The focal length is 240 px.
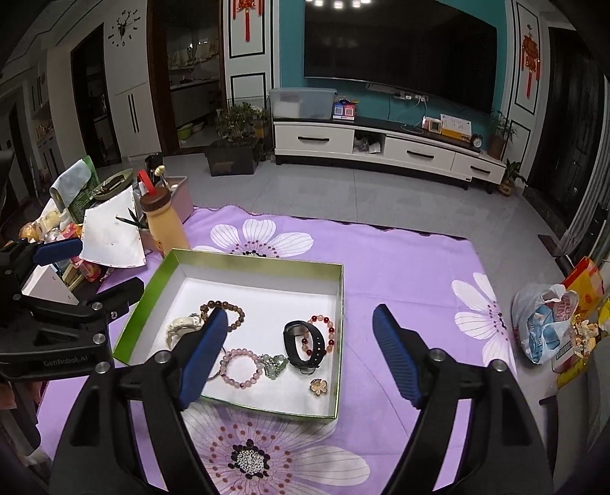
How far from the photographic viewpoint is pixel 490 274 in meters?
0.978

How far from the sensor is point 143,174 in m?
0.345

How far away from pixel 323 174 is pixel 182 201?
1.352 meters

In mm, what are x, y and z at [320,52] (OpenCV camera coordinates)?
(143, -1511, 1350)

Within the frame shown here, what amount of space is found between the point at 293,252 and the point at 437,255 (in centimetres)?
30.2

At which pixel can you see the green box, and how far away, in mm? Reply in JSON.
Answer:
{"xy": [263, 263], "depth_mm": 334}

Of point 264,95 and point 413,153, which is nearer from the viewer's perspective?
point 413,153

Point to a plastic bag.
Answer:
(541,324)

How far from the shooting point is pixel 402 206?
1407 mm

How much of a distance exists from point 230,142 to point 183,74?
2639mm

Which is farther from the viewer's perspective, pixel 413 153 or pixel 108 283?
pixel 413 153

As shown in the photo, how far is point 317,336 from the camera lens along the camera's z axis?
0.874 ft

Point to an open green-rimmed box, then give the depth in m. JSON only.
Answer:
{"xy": [340, 305], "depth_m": 0.290}

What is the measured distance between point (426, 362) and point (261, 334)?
279mm

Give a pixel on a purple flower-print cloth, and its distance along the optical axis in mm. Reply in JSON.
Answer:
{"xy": [400, 274], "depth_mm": 401}

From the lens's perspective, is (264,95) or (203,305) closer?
(203,305)

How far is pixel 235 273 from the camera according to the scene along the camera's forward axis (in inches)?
14.11

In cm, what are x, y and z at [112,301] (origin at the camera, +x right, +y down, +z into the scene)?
(-11.1, 3.2, 10.2)

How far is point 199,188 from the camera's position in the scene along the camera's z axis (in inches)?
62.61

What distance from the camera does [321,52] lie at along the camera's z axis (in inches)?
53.02

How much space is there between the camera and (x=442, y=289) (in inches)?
14.63

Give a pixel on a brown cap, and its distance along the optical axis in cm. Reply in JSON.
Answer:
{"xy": [156, 200], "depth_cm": 34.2}
